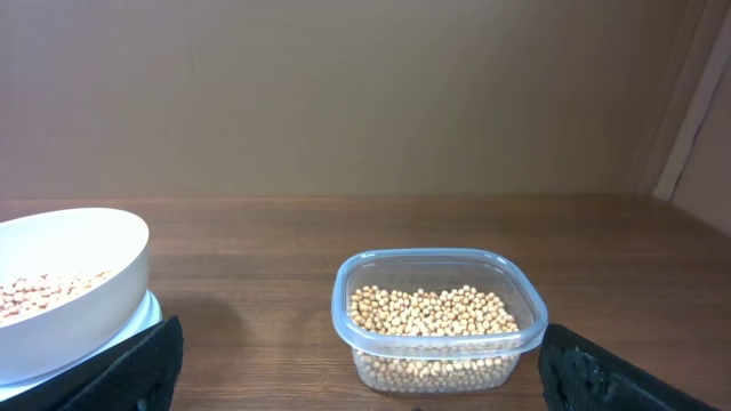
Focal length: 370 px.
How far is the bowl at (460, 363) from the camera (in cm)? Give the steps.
True size ≈ 15.3 cm
Edges: (332, 320), (547, 320)
Size in pixels = 547 - 332 = 215 px
Depth = focal length * true size / size in pixels = 370 * 15.3 / 215 = 26.3 cm
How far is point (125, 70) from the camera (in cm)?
53.7
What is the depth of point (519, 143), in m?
0.61
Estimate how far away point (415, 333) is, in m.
0.31
